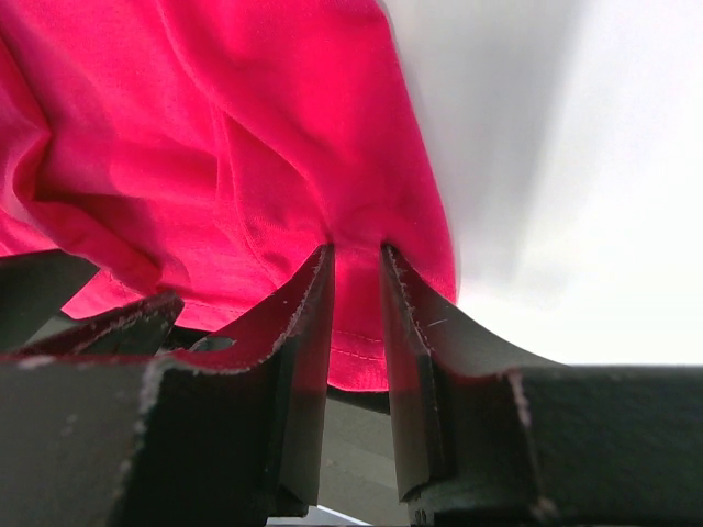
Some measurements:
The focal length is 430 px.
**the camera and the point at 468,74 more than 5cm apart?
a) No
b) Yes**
b)

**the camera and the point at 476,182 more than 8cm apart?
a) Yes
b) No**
a)

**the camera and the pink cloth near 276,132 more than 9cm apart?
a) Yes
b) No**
a)

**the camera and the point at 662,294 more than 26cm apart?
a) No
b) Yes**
a)

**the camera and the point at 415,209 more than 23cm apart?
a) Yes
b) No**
b)

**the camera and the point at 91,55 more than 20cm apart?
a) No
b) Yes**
a)

